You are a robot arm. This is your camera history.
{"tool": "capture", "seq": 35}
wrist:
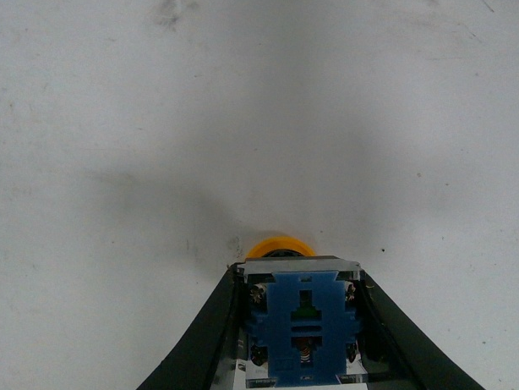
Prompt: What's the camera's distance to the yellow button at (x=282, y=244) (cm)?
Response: 16.0

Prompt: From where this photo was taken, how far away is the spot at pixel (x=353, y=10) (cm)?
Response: 17.3

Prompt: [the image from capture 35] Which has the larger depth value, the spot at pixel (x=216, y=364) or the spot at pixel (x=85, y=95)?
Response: spot at pixel (x=85, y=95)

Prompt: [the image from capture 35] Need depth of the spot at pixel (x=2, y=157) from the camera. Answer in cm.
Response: 16.5

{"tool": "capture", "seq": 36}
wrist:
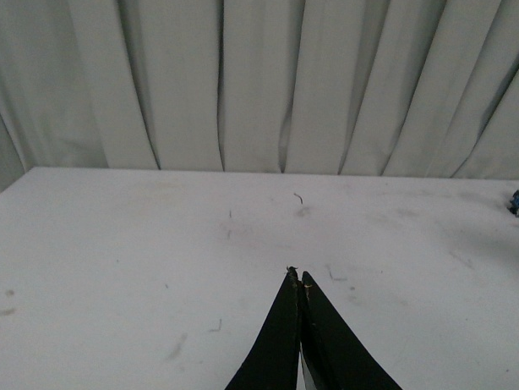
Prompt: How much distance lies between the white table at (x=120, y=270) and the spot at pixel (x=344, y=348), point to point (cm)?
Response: 42.3

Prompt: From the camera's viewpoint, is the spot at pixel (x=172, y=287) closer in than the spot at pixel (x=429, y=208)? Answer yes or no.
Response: yes

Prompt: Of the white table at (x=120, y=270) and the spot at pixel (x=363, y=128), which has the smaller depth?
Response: white table at (x=120, y=270)

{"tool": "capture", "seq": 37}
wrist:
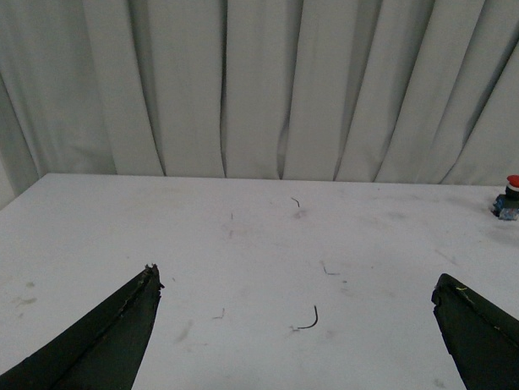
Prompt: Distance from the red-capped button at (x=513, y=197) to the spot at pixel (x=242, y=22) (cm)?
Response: 54.8

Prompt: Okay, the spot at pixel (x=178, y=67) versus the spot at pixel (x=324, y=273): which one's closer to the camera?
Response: spot at pixel (x=324, y=273)

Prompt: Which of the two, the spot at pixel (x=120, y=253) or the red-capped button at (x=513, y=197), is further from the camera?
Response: red-capped button at (x=513, y=197)

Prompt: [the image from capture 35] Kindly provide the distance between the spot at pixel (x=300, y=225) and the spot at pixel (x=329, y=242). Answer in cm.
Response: 1.6

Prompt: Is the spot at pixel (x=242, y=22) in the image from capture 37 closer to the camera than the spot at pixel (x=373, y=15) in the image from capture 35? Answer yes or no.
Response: no

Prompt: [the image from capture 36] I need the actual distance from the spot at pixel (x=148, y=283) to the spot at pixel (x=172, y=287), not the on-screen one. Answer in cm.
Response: 3.2

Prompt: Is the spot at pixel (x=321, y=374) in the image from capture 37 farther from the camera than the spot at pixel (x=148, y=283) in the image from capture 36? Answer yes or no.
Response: no

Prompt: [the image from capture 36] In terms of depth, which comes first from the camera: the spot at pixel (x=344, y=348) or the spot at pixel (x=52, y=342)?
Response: spot at pixel (x=344, y=348)

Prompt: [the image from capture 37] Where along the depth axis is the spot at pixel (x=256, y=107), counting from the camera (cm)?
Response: 60.5

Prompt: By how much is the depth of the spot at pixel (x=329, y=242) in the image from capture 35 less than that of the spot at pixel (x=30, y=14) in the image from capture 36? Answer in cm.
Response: 32.8

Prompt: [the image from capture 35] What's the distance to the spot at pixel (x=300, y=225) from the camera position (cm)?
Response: 16.3

